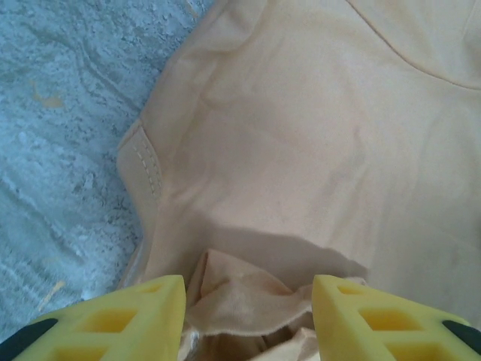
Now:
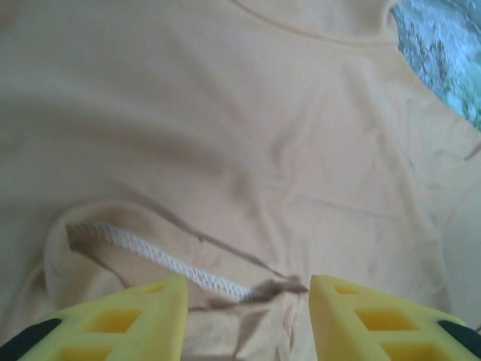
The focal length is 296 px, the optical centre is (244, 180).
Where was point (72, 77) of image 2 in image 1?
[241, 114]
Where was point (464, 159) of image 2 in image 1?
out of view
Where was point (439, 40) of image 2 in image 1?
out of view
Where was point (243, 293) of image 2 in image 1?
hidden
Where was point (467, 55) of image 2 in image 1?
out of view
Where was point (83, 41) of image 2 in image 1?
[252, 87]
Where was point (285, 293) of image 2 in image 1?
hidden
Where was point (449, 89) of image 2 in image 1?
out of view
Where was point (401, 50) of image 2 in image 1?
out of view
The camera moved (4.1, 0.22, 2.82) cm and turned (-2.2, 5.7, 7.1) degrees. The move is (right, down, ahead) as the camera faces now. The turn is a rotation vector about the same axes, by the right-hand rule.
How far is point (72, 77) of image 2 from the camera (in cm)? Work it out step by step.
Match in image 1: (241, 114)
Lens distortion: small
Corrected for the turn = (241, 114) rotated by (2.2, -5.7, -7.1) degrees = (202, 104)
Shift in x = 202 - 72 = 130 px
Pixels from centre = 202 - 244 = -42 px
Depth = (focal length * move right - pixels from centre * move ahead) / shift = (296 * 4.1 - (-42) * 2.82) / 130 = (1213.6 - (-118.44)) / 130 = 1332.04 / 130 = 10.2 cm
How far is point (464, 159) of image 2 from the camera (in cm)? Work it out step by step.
Match in image 1: out of view, so can't triangulate
Estimated depth ~ 26.1 cm
